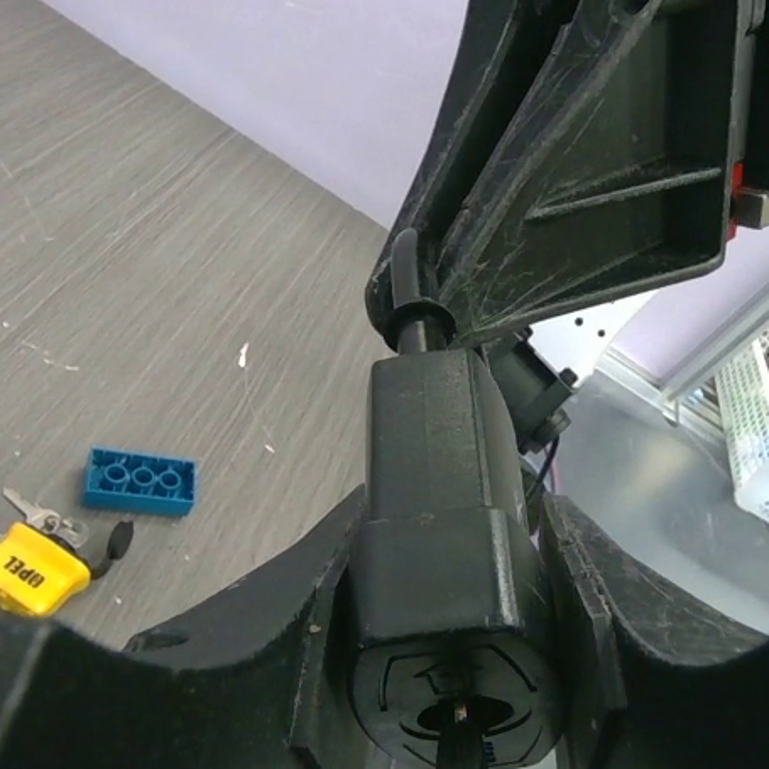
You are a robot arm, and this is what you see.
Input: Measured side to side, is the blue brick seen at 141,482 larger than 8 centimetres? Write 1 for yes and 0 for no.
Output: 0
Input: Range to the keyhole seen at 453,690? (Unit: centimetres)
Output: roughly 9.2 centimetres
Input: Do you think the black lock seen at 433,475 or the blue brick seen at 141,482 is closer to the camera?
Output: the black lock
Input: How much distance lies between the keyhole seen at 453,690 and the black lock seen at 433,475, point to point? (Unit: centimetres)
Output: roughly 2.8 centimetres
